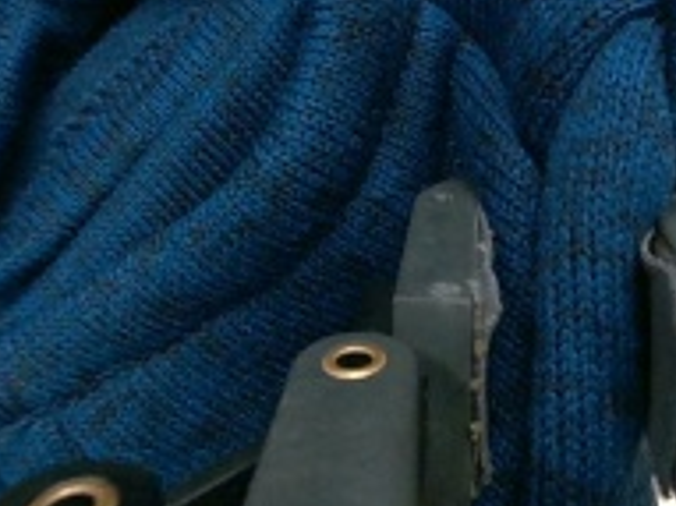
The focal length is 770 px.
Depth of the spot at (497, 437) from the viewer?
Around 9 cm.
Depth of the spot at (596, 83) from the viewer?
Around 8 cm.
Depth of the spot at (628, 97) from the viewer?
Around 8 cm.
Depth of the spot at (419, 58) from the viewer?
Around 10 cm.
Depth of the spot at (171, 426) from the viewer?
Around 11 cm.
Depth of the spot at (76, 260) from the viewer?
Around 12 cm.
